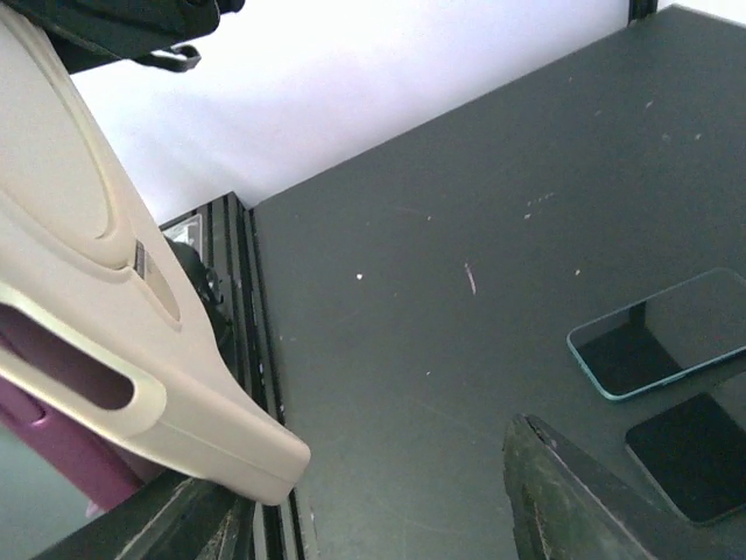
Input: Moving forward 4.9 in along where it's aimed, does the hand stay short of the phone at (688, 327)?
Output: yes
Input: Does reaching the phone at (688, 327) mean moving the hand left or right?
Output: right
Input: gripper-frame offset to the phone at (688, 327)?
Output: 9.8 in right / 4.7 in down / 9.5 in forward
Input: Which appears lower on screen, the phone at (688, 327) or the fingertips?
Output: the fingertips
